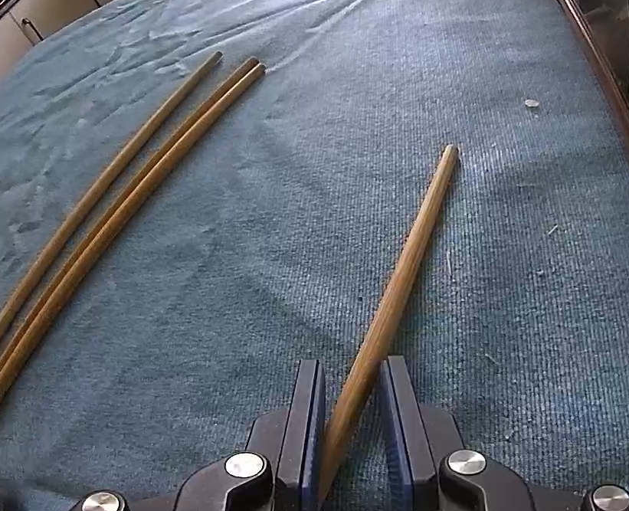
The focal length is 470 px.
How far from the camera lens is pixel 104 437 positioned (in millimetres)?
150

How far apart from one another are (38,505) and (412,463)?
0.506 ft

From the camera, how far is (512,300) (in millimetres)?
128

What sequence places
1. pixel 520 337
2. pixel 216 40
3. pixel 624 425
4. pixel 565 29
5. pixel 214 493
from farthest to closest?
pixel 216 40 > pixel 565 29 > pixel 520 337 > pixel 624 425 > pixel 214 493

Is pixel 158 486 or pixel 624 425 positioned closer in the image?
pixel 624 425

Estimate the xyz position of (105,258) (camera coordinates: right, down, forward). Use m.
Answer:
(-0.098, 0.002, 0.205)

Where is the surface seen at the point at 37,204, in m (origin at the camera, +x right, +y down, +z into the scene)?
(-0.177, -0.032, 0.262)

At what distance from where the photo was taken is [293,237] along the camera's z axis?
6.69 inches

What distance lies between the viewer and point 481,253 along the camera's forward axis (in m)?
0.139

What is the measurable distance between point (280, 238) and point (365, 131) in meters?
0.058

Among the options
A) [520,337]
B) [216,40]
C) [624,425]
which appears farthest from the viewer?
[216,40]

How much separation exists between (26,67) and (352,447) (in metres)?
0.608

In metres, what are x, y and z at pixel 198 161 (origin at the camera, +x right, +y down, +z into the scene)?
(-0.056, -0.045, 0.218)

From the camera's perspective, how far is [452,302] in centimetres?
13.4

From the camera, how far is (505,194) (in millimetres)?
147

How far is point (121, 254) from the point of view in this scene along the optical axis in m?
0.202

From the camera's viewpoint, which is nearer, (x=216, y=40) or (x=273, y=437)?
(x=273, y=437)

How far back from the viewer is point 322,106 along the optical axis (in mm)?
207

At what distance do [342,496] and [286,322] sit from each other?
5.9cm

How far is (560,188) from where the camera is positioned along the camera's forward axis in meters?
0.141

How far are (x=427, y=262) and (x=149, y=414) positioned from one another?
0.350 ft

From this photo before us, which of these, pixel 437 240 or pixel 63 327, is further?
pixel 63 327

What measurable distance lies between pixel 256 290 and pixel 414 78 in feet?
0.384
